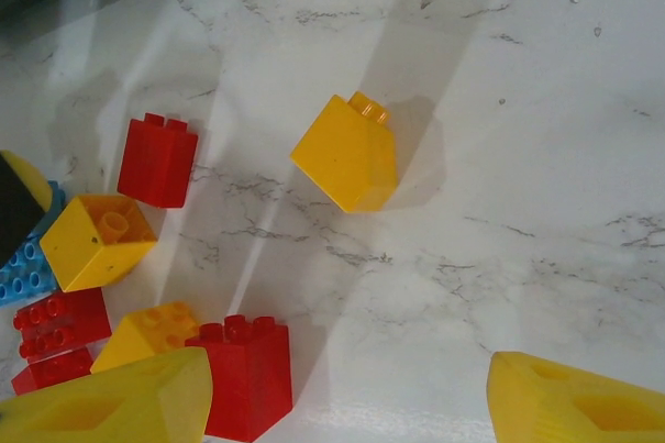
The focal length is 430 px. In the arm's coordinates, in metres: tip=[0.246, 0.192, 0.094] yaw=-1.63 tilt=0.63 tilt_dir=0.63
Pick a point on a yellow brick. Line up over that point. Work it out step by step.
Yellow brick: at (347, 153)
Spot straight below the gripper: (439, 306)
Error right in the picture ≈ -0.024 m
Error up in the picture ≈ 0.057 m
Picture right, in the arm's axes = (cos(yaw), sin(yaw)) = (cos(-1.63), sin(-1.63)) = (-0.059, -0.998)
Picture up, in the arm's axes = (-sin(yaw), cos(yaw)) = (0.998, -0.059)
Move = error right * picture right + error up * picture up = -0.024 * (-0.059, -0.998) + 0.057 * (0.998, -0.059) = (0.058, 0.021) m
Target = tip + move = (0.246, 0.192) + (0.058, 0.021) = (0.304, 0.213) m
Length of the move = sqrt(0.058^2 + 0.021^2) = 0.062 m
Lined up before the move (within 0.02 m)? 0.062 >= 0.02, so no
